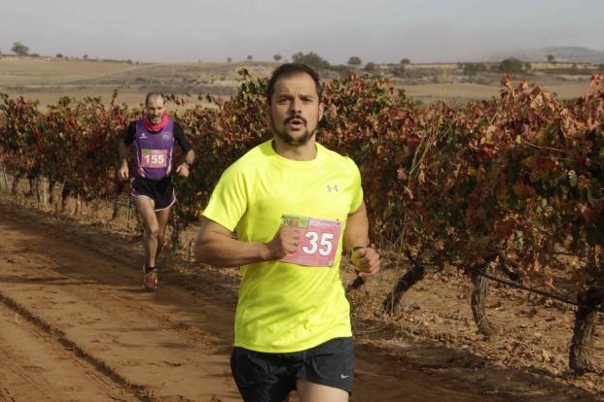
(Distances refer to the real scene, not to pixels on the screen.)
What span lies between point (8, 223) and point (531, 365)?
36.2 ft

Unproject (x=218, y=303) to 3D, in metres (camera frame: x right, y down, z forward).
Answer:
(-0.93, 1.14, 9.73)

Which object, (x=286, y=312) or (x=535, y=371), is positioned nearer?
(x=286, y=312)

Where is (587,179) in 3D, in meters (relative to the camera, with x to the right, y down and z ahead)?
(1.89, -0.14, 5.89)

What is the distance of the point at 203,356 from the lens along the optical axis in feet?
24.7

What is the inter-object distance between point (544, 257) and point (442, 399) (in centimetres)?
134

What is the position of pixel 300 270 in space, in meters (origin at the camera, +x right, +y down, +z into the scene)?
(-0.01, 0.31, 3.98)

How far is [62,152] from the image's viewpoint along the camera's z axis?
17.2 m

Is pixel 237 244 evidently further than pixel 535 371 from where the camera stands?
No

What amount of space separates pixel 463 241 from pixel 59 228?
30.7ft

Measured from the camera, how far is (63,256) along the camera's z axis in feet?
40.7

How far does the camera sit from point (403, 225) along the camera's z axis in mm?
8473

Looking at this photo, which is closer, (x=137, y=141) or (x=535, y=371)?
(x=535, y=371)

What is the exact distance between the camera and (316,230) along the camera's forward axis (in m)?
3.96

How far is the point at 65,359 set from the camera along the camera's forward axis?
289 inches

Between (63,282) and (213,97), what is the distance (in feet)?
13.3

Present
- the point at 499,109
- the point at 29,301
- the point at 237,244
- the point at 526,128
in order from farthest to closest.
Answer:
the point at 29,301
the point at 499,109
the point at 526,128
the point at 237,244

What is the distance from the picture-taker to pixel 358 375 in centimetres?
701

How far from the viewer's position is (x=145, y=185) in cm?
1015

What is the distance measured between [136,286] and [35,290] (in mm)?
1173

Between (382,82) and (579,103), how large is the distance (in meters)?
5.11

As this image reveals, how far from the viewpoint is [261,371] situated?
3929 millimetres

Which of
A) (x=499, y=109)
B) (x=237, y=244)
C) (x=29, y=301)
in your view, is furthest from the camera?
(x=29, y=301)
